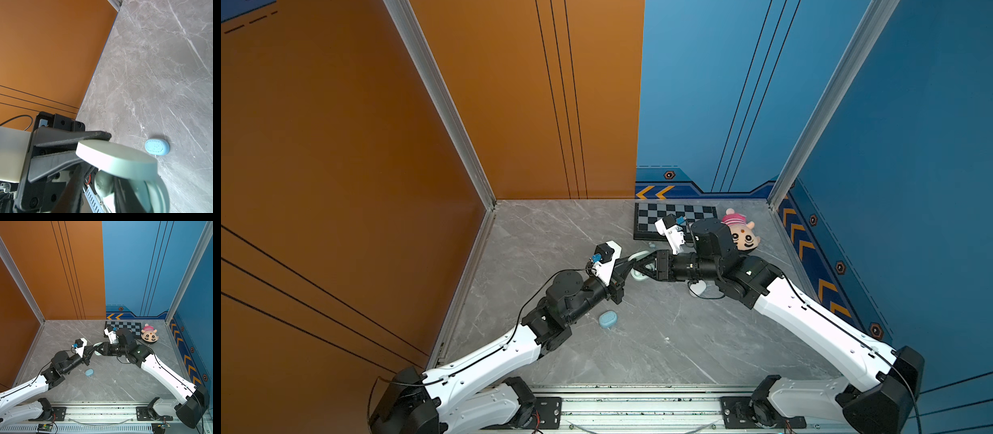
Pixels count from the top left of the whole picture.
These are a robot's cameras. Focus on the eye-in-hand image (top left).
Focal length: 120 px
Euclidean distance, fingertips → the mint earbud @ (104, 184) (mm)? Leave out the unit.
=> 10
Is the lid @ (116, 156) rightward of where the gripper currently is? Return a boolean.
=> True
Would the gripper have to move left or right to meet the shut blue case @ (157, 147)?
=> right
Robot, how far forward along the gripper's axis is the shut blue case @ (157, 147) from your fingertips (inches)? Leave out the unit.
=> 6.5
